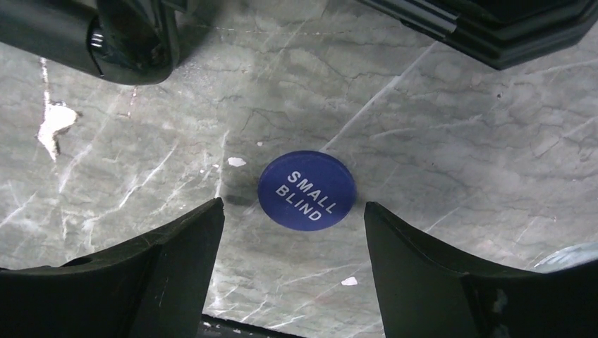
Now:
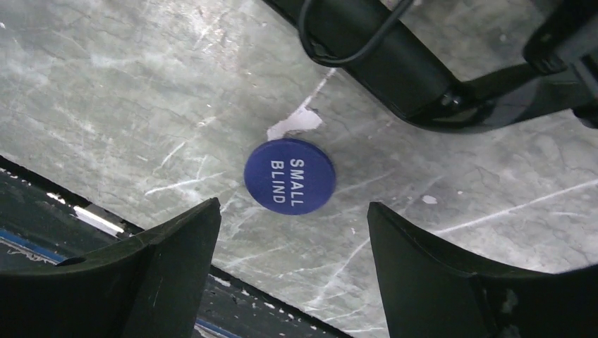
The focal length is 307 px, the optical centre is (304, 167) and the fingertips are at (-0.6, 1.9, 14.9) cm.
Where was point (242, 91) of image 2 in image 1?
out of view
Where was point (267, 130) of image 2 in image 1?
[38, 138]
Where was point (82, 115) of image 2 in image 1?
out of view
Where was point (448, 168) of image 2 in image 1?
[227, 121]
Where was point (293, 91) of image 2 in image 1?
[27, 90]
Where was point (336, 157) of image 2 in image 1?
[116, 145]
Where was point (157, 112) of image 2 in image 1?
out of view
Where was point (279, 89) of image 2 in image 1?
[14, 92]
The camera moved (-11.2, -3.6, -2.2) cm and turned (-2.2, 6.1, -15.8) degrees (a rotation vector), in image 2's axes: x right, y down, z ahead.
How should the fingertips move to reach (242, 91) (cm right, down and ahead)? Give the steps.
Same point in image 1: out of view, so can't triangulate
Depth by eye: about 13.8 cm
Right of the camera = (x - centre x) * depth / focal length = (242 - 304) * 13.8 / 307 = -2.8 cm
Down from the camera = (y - centre y) * depth / focal length = (91 - 167) * 13.8 / 307 = -3.4 cm
Offset = (right, down, depth) - fingertips = (-2.8, -3.4, 13.8) - (-0.6, 1.9, 14.9) = (-2.2, -5.3, -1.1) cm
Between the fingers? no
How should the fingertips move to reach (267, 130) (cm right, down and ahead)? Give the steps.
Same point in image 1: (38, 138)
Lens distortion: small
With the camera's turn undone = (38, 138) rotated by (2.2, -6.1, 15.8) degrees = (-5, 38)
Shift in x = -5 - 267 = -272 px
Pixels from centre = -5 - 304 = -309 px
Depth = (focal length * move right - pixels from centre * move ahead) / shift = (307 * (-11.2) - (-309) * (-2.2)) / (-272) = (-3438.4 - 679.8) / (-272) = -4118.2 / (-272) = 15.1 cm
Right of the camera = (x - centre x) * depth / focal length = (267 - 304) * 15.1 / 307 = -1.8 cm
Down from the camera = (y - centre y) * depth / focal length = (130 - 167) * 15.1 / 307 = -1.8 cm
Offset = (right, down, depth) - fingertips = (-1.8, -1.8, 15.1) - (-0.6, 1.9, 14.9) = (-1.2, -3.7, 0.2) cm
Between the fingers? no
